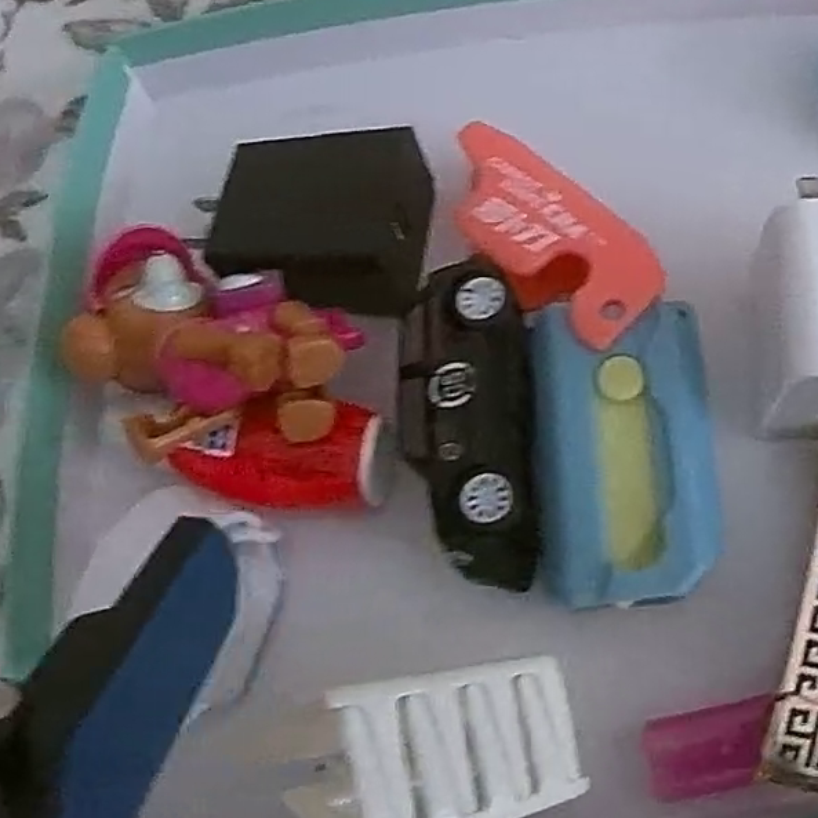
Carrying the black toy car to the black adapter means a horizontal move to the left in the frame.
Considering only the image's vertical axis, the way the black toy car lies from the black adapter is down.
